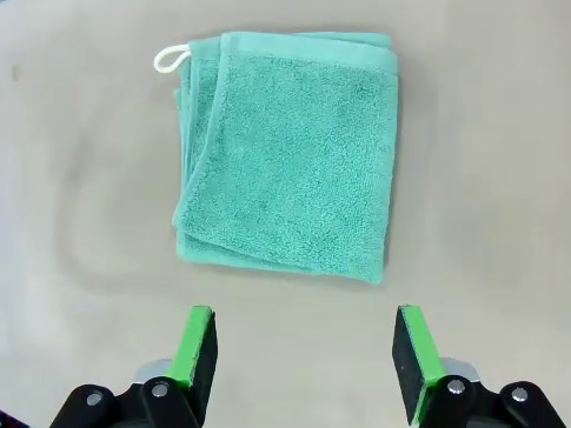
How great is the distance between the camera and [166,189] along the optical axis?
38.0cm

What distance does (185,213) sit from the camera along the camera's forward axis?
0.360 m

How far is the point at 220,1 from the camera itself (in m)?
0.337

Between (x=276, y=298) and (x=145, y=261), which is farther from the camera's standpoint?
(x=145, y=261)

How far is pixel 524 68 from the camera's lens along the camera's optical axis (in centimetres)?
27.8

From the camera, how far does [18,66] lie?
41.9cm

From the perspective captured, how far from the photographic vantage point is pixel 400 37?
30.1cm

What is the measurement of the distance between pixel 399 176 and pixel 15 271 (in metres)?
0.468

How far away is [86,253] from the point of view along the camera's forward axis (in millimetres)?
422

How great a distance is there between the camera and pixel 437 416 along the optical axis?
88 mm

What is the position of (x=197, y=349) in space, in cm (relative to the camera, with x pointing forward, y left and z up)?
(11.8, 2.6, -3.9)

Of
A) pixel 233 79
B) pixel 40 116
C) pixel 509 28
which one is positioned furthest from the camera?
pixel 40 116

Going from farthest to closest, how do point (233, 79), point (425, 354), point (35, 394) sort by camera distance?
point (35, 394)
point (233, 79)
point (425, 354)

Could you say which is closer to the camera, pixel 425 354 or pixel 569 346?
pixel 425 354

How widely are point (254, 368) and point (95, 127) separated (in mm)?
281

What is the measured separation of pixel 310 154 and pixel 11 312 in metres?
0.459

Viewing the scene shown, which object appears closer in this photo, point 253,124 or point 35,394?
point 253,124

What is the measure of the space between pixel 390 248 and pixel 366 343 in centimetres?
8.6

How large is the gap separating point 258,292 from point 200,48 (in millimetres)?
214

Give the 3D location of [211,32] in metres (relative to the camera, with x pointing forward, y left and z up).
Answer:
(0.344, 0.065, 0.157)

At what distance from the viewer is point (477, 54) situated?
0.941ft

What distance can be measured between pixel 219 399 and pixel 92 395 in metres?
0.339

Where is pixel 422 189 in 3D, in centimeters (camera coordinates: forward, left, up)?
(31.6, -10.4, 1.8)
